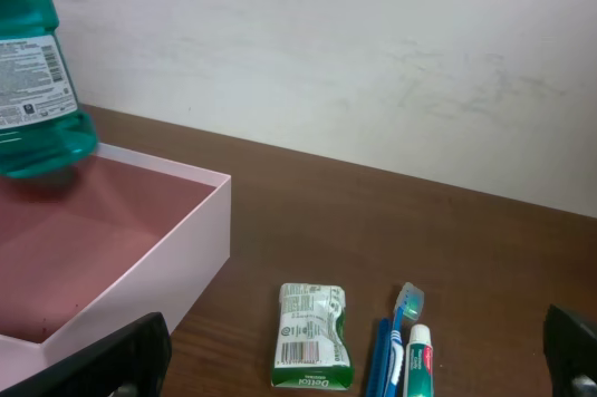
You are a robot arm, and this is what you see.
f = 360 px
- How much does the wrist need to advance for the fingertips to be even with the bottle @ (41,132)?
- Roughly 209 mm
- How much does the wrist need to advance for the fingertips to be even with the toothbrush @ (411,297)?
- Roughly 203 mm
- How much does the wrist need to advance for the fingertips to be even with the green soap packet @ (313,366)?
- Roughly 101 mm
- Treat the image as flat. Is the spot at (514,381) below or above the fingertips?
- Below
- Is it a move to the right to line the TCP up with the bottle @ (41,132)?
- No
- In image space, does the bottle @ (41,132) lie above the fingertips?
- Yes
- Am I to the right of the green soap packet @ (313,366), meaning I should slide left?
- Yes
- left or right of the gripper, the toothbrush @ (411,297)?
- Right
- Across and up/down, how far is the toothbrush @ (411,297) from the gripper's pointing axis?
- Right 63 mm, down 155 mm
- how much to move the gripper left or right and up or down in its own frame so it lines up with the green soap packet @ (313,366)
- Left 20 mm, down 130 mm
